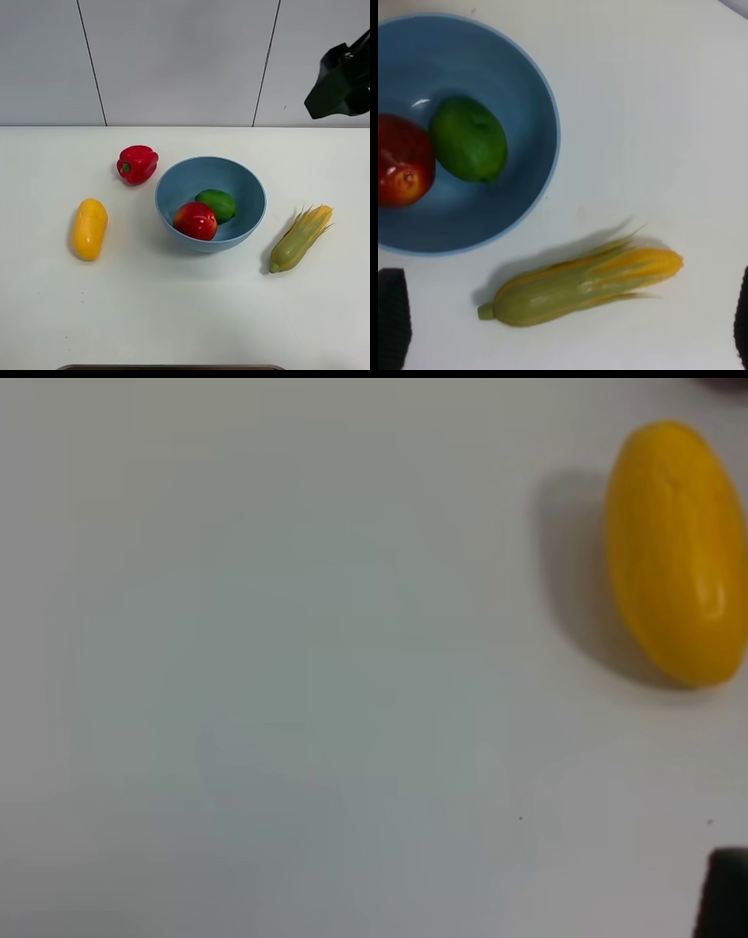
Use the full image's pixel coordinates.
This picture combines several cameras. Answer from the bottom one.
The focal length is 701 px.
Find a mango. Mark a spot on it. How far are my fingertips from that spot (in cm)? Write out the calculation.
Where the fingertips would meet: pixel (339, 889), depth ≈ 11.7 cm
Mango: pixel (677, 551), depth ≈ 32.2 cm
Forward = object depth − fingertip depth = 32.2 − 11.7 = 20.5 cm
Right of the fingertips ≈ 16.4 cm
Down from the fingertips ≈ -8.5 cm
Straight-line distance = √(forward² + right² + down²) = √(20.5² + 16.4² + (-8.5)²) = 27.6 cm
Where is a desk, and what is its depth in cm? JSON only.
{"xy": [208, 699], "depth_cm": 33.4}
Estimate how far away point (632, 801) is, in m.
0.324
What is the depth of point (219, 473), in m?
0.386
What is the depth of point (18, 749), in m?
0.320
